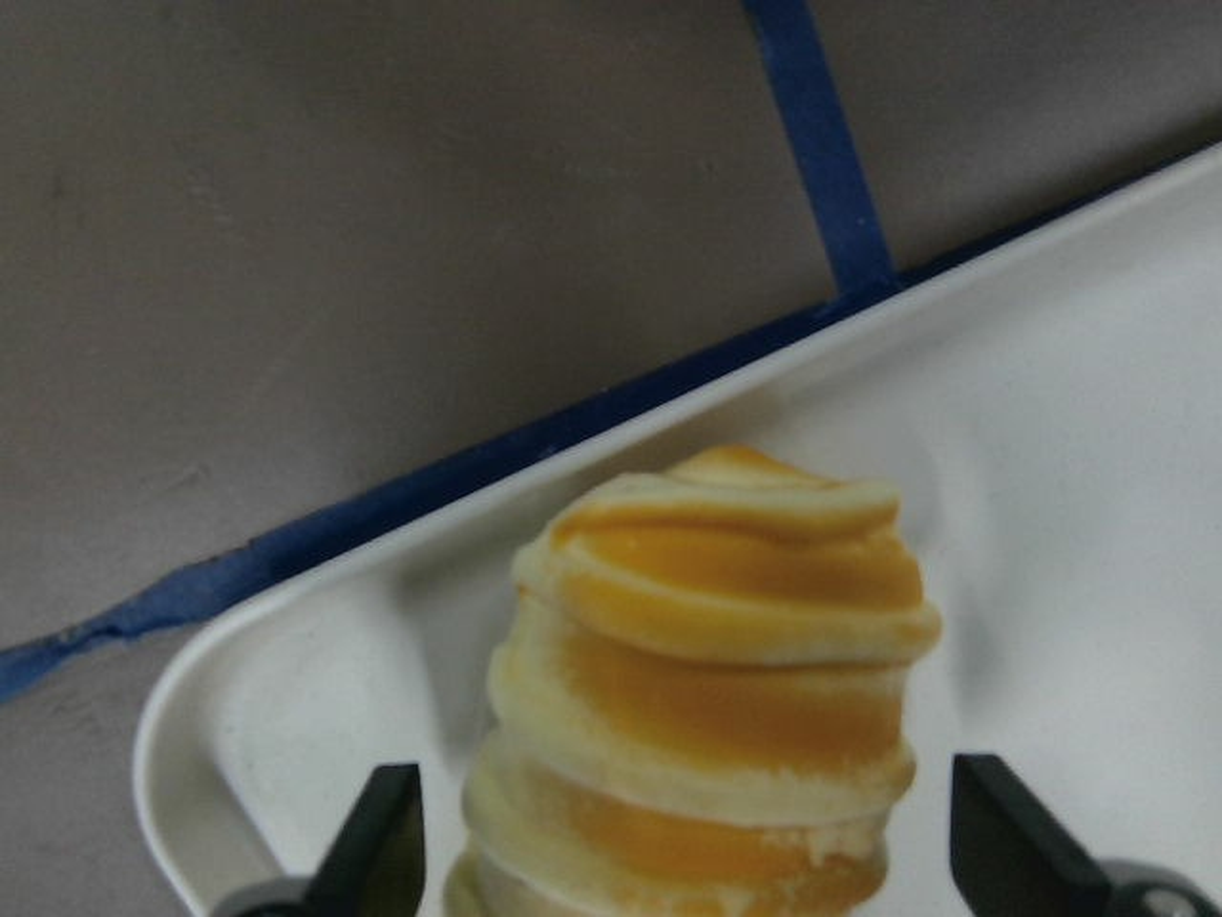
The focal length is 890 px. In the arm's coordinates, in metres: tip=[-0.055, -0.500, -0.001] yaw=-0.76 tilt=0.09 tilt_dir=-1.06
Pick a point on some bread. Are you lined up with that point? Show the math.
Bread: at (707, 648)
Spot straight below the gripper: (677, 768)
Gap right in the image: about -0.002 m
Gap up in the image: about 0.038 m
Image right, in the arm's axes = (cos(yaw), sin(yaw)) = (cos(-0.76), sin(-0.76)) = (0.725, -0.689)
Image up, in the arm's axes = (-sin(yaw), cos(yaw)) = (0.689, 0.725)
Move = gap right * image right + gap up * image up = -0.002 * (0.725, -0.689) + 0.038 * (0.689, 0.725) = (0.025, 0.029) m
Target = tip + move = (-0.055, -0.500) + (0.025, 0.029) = (-0.030, -0.471) m
Length of the move = sqrt(0.025^2 + 0.029^2) = 0.038 m
Lined up (within 0.02 m)? 0.038 >= 0.02, so no
